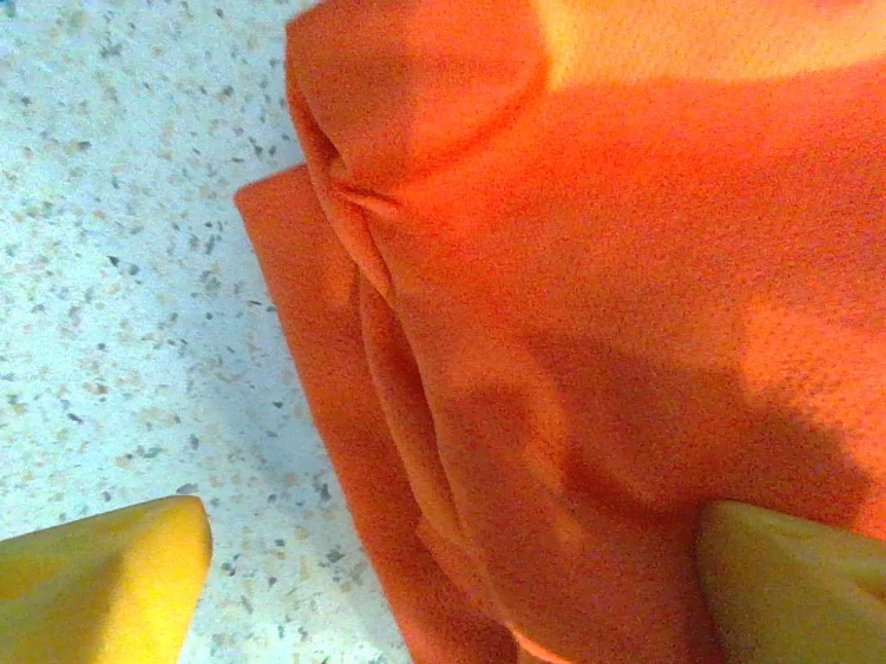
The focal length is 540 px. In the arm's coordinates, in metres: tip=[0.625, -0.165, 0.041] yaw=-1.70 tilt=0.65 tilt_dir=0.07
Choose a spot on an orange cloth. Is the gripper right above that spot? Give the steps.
Orange cloth: pixel (571, 249)
Going straight down, the gripper lands at: (453, 525)
Gap right in the image ~ 0.022 m
Gap up in the image ~ 0.048 m
Image right, in the arm's axes = (cos(yaw), sin(yaw)) = (cos(-1.70), sin(-1.70)) = (-0.129, -0.992)
Image up, in the arm's axes = (-sin(yaw), cos(yaw)) = (0.992, -0.129)
Move = gap right * image right + gap up * image up = 0.022 * (-0.129, -0.992) + 0.048 * (0.992, -0.129) = (0.045, -0.028) m
Target = tip + move = (0.625, -0.165) + (0.045, -0.028) = (0.670, -0.193) m
Length of the move = sqrt(0.045**2 + (-0.028)**2) = 0.053 m
Lined up (within 0.02 m)? 0.053 >= 0.02, so no
